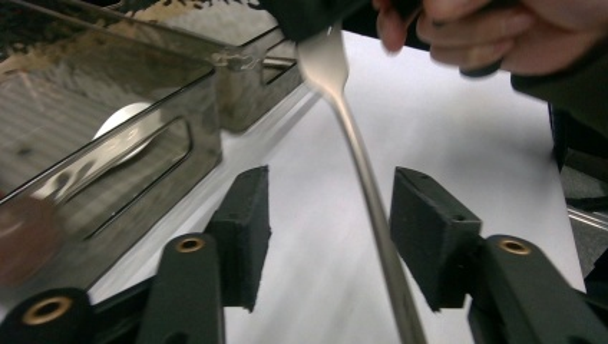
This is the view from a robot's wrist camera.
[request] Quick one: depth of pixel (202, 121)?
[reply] about 20.3 cm
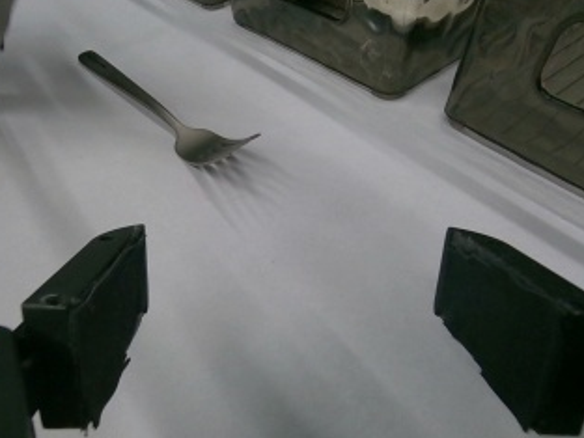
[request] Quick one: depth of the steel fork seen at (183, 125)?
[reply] about 21.3 cm
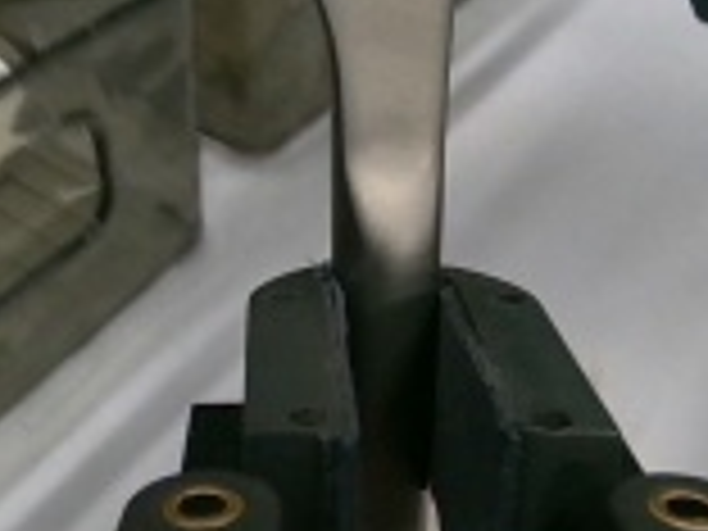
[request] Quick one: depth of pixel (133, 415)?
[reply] about 21.0 cm
